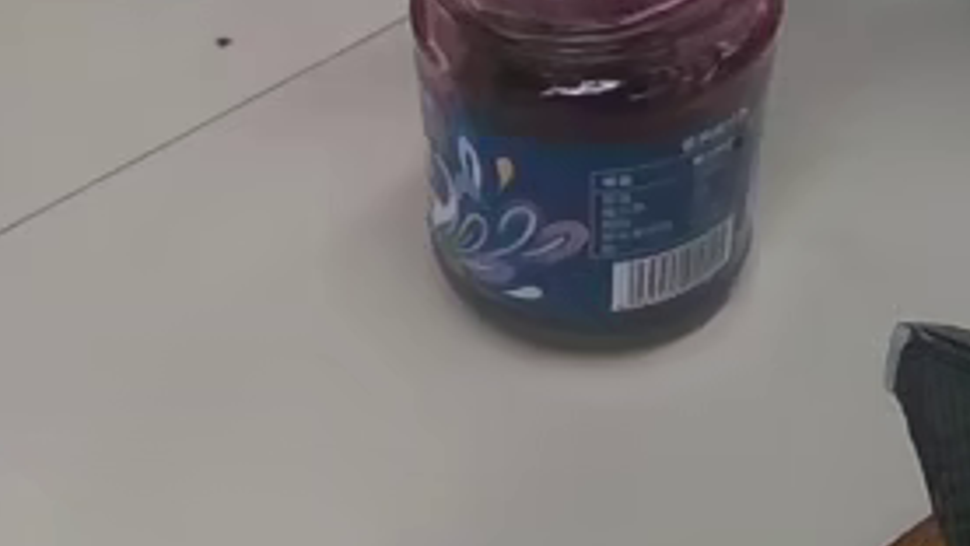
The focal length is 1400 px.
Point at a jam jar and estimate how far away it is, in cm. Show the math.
Pixel: (586, 99)
Endpoints: (418, 71), (768, 71)
Size in the image = 768 - 418 = 350 px
True size ~ 5.7 cm
Depth = focal length * true size / size in the image = 1400 * 5.7 / 350 = 22.8 cm
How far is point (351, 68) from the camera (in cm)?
33.2
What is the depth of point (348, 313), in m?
0.271
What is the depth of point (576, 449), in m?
0.239
